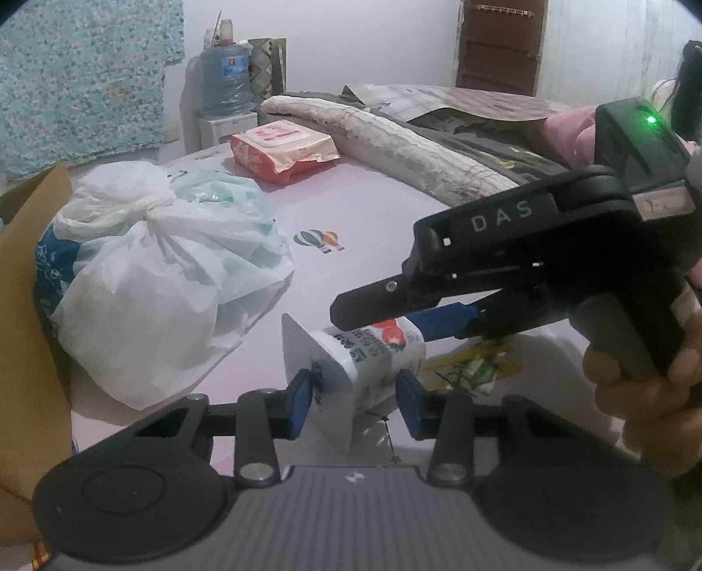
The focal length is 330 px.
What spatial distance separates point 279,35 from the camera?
1.381m

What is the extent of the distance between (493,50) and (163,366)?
9.898 ft

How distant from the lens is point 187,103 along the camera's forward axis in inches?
54.18

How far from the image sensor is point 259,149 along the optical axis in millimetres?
412

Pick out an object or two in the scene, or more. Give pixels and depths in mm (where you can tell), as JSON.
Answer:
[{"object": "knotted plastic bag", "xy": [154, 281], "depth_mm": 162}, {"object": "pink worktop", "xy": [395, 229], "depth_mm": 326}, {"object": "strawberry yogurt cup", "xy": [364, 367], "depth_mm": 132}, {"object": "cardboard box", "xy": [31, 308]}]

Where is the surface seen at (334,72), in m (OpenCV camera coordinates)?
(-0.131, -1.464, 1.737)

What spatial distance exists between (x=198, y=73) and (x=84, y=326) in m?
1.814

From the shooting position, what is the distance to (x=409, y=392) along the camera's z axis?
0.380 ft

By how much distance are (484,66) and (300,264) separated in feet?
9.387

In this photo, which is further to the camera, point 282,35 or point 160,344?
point 282,35

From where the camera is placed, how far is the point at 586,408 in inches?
6.84

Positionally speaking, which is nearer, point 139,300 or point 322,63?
point 139,300

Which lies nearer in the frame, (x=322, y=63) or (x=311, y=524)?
(x=311, y=524)

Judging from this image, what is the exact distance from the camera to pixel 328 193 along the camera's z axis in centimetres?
39.2

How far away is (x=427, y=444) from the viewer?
16.6cm

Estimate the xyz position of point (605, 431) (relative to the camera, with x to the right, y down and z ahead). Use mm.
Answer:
(167, 86, 159)

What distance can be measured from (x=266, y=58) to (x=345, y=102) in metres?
1.286

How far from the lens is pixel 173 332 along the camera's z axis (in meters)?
0.172
